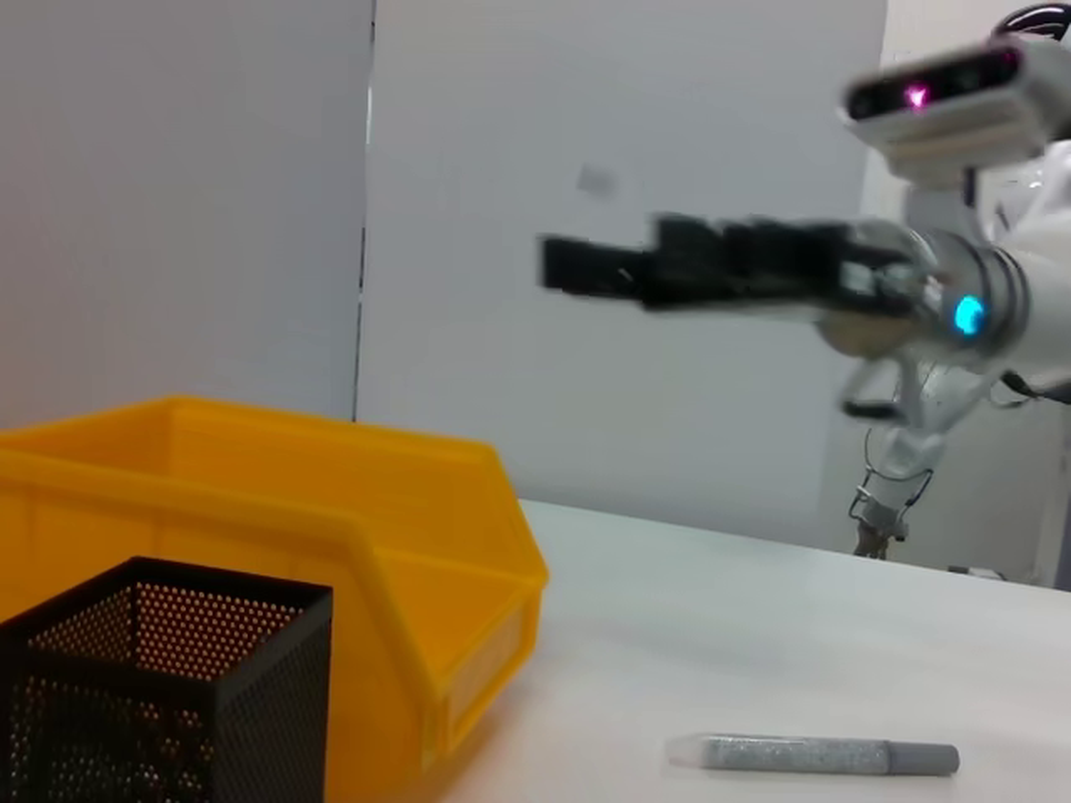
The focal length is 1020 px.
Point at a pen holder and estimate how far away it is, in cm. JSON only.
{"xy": [159, 678], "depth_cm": 26.1}
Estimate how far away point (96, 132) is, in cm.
56.6
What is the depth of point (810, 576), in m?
0.707
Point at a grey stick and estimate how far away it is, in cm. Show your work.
Pixel: (819, 758)
Opposite edges: (666, 751), (959, 760)
Apparent span = sqrt((959 - 666)^2 + (760 - 751)^2) = 293 px
True span ≈ 12.9 cm
Distance = focal length * true span / apparent span = 1020 * 12.9 / 293 = 44.9 cm
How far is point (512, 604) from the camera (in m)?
0.456
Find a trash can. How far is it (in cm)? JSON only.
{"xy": [253, 536], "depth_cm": 38.1}
